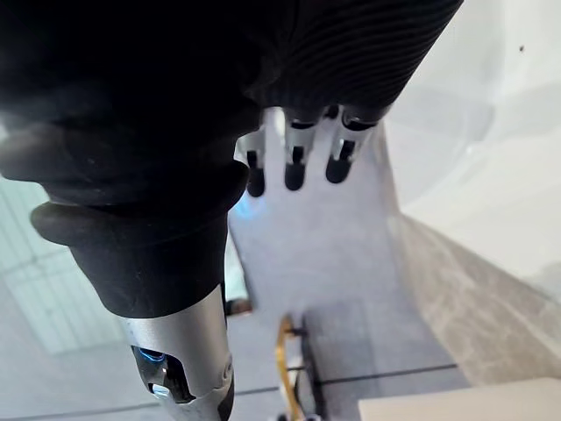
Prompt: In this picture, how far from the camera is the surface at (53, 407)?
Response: 77 cm

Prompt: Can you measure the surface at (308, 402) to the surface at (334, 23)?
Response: 52 cm

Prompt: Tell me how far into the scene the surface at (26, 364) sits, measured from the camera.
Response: 75 cm

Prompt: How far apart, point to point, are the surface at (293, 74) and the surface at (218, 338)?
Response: 8 cm

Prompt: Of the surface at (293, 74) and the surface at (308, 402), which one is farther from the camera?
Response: the surface at (308, 402)

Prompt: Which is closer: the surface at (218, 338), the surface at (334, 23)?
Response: the surface at (334, 23)

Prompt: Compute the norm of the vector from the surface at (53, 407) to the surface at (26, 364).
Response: 15 cm

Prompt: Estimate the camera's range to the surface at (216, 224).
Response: 7 cm

